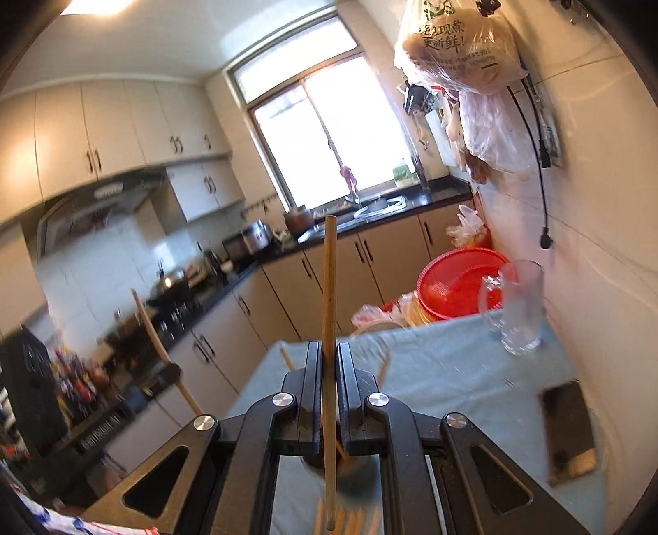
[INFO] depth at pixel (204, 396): 1.1 metres
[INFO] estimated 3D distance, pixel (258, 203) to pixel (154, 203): 0.9 metres
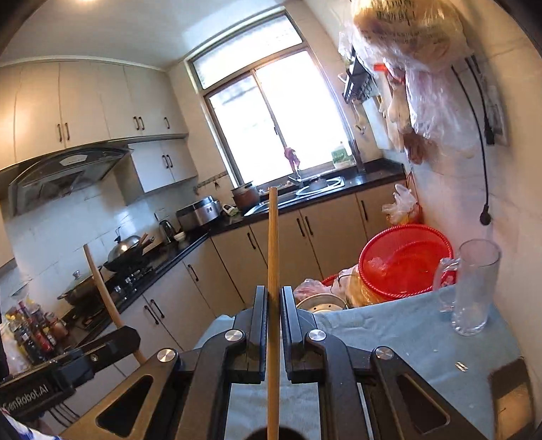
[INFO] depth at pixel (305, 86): 1.6 metres
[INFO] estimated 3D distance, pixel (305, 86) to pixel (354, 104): 0.5 metres
